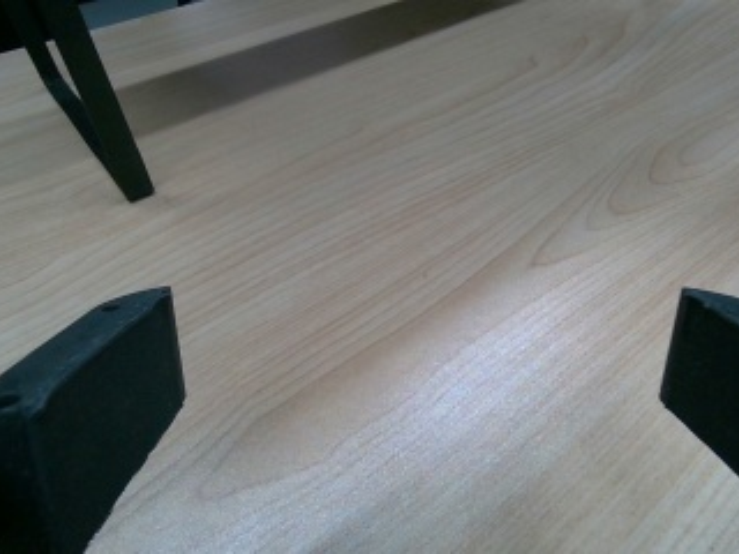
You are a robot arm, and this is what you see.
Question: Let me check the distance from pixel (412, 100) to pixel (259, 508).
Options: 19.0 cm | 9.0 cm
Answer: 19.0 cm

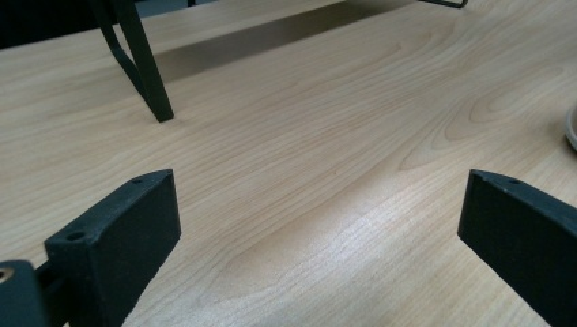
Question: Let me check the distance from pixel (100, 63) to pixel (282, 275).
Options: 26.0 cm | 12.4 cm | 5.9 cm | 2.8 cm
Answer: 26.0 cm

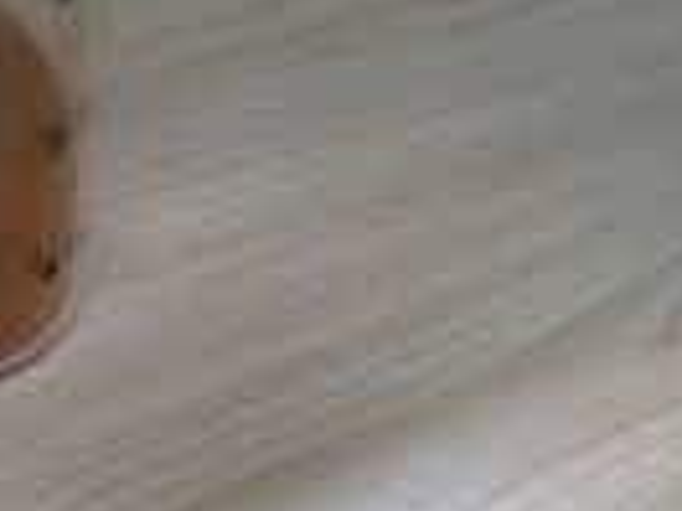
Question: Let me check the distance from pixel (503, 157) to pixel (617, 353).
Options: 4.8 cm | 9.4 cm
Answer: 4.8 cm

